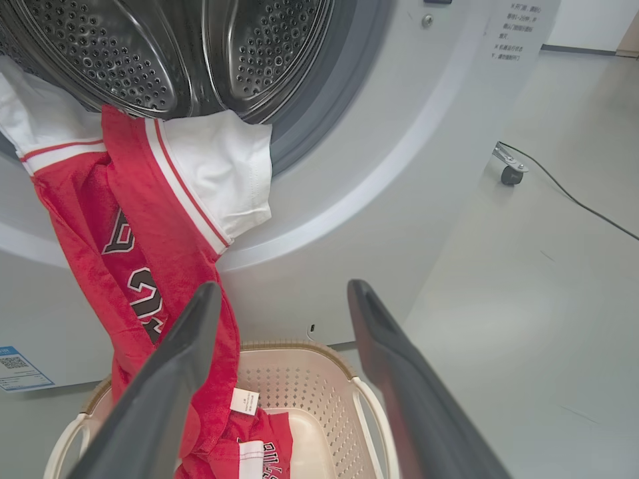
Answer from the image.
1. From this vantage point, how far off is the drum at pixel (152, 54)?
Looking through the camera, the drum at pixel (152, 54) is about 19 inches away.
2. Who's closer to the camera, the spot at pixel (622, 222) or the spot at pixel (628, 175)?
Of the spot at pixel (622, 222) and the spot at pixel (628, 175), the lower depth value goes to the spot at pixel (622, 222).
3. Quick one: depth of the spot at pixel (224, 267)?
The spot at pixel (224, 267) sits 13 inches from the camera.
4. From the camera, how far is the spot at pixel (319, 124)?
The photo places the spot at pixel (319, 124) at a depth of 11 inches.
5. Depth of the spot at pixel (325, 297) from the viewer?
The spot at pixel (325, 297) sits 16 inches from the camera.
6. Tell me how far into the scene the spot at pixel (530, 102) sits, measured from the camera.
The photo places the spot at pixel (530, 102) at a depth of 59 inches.
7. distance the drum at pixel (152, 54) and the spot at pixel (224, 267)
The distance from the drum at pixel (152, 54) to the spot at pixel (224, 267) is 15 inches.
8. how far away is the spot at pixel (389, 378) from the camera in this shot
Along the camera's viewing axis, the spot at pixel (389, 378) is 3 inches out.
